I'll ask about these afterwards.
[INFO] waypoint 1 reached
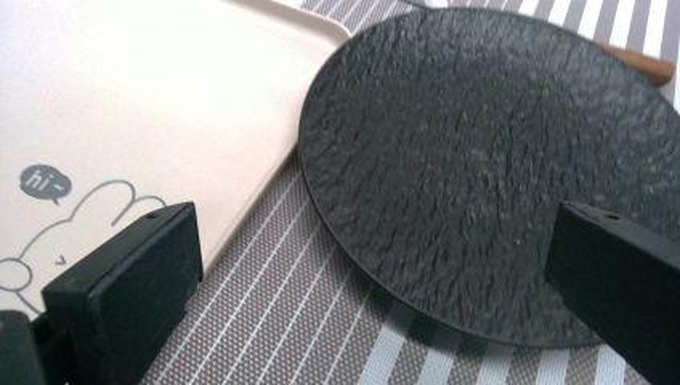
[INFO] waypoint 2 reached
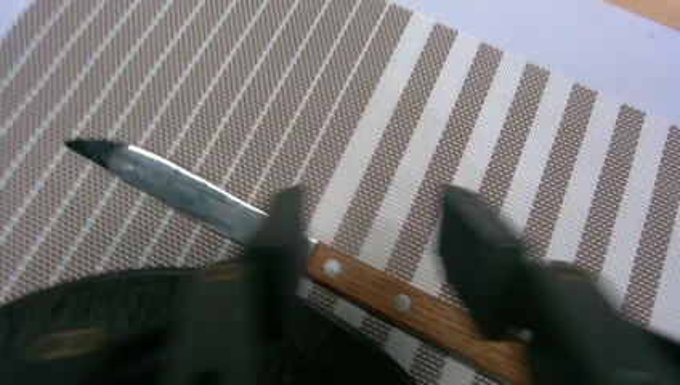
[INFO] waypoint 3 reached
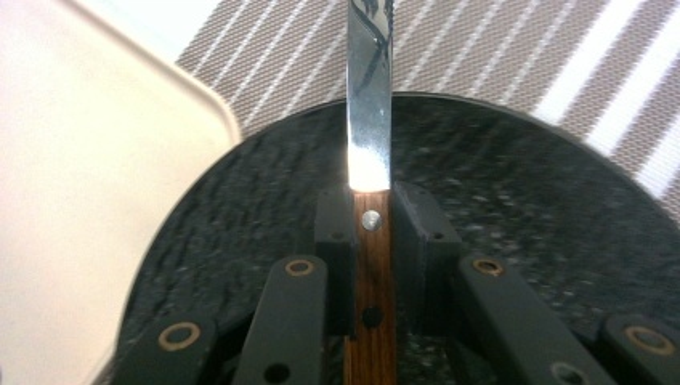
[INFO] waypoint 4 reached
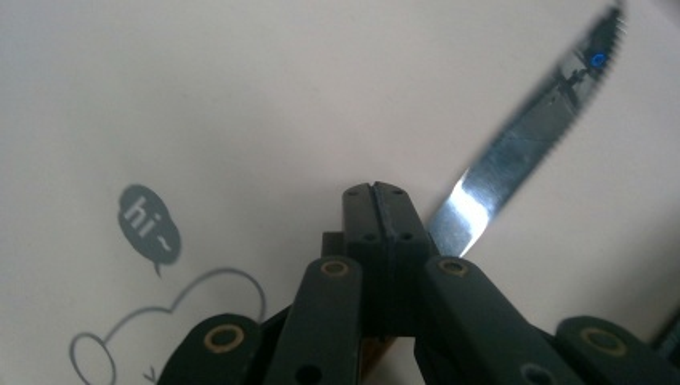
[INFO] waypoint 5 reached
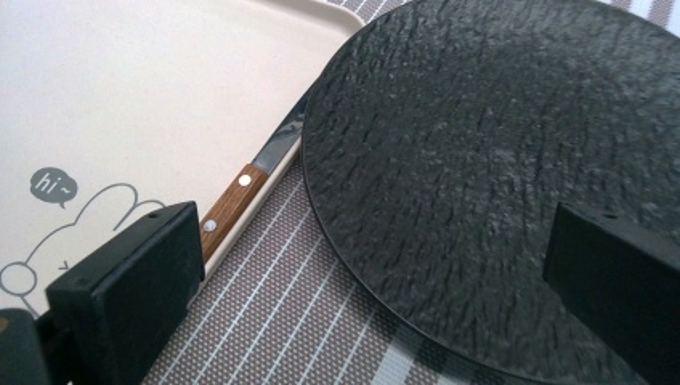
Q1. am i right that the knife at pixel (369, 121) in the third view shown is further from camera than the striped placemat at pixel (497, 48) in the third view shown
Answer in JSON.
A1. {"answer": false}

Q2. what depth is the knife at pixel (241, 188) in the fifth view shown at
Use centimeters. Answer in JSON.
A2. {"answer_cm": 16.9}

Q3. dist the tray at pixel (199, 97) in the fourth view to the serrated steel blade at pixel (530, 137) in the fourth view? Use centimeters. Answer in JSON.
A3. {"answer_cm": 11.1}

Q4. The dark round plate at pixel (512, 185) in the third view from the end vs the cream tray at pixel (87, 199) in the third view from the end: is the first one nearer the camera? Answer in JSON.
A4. {"answer": true}

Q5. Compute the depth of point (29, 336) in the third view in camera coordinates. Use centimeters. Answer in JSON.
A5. {"answer_cm": 16.0}

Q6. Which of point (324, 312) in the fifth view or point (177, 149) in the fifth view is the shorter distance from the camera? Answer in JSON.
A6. {"answer": "point (324, 312) in the fifth view"}

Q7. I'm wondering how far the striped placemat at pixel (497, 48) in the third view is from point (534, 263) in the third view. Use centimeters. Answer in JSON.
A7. {"answer_cm": 9.0}

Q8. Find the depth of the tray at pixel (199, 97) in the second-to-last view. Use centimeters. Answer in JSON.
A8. {"answer_cm": 12.3}

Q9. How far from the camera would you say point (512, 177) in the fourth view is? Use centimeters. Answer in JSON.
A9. {"answer_cm": 10.8}

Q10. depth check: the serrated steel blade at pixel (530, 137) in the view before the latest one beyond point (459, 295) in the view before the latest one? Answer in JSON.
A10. {"answer": true}

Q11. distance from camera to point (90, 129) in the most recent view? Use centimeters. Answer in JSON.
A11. {"answer_cm": 20.6}

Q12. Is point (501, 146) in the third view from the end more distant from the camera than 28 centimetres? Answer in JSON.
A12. {"answer": false}

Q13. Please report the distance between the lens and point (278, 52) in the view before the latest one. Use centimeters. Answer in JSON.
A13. {"answer_cm": 12.1}

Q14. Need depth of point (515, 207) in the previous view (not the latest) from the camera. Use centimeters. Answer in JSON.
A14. {"answer_cm": 10.7}

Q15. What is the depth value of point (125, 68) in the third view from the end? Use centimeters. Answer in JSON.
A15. {"answer_cm": 17.0}

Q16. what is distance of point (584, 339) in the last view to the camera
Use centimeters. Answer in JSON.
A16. {"answer_cm": 12.7}

